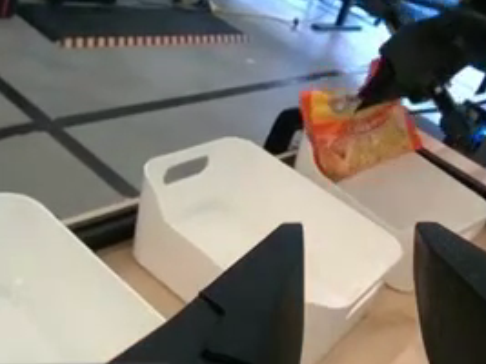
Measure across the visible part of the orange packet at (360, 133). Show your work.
Actual size: about 8.7 cm
Endpoints: (344, 93), (373, 164)
Apparent size = sqrt((373 - 344)^2 + (164 - 93)^2) = 77 px
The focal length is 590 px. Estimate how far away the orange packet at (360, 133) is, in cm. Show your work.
Depth = focal length * actual size / apparent size = 590 * 8.7 / 77 = 66.7 cm
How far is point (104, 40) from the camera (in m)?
3.118
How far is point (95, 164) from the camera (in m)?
2.079
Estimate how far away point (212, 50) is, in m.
3.593
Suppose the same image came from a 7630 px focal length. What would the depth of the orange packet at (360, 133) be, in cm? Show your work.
Depth = focal length * actual size / apparent size = 7630 * 8.7 / 77 = 862.1 cm
